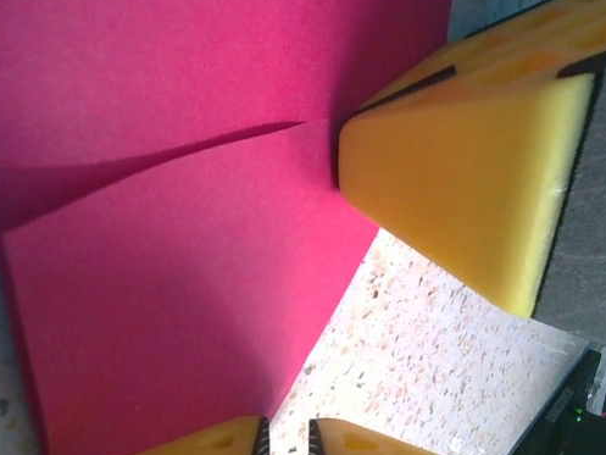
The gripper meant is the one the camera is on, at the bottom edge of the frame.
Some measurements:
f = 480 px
| finger alignment to the paper at (x=101, y=79) | Left 2 cm, then up 7 cm |
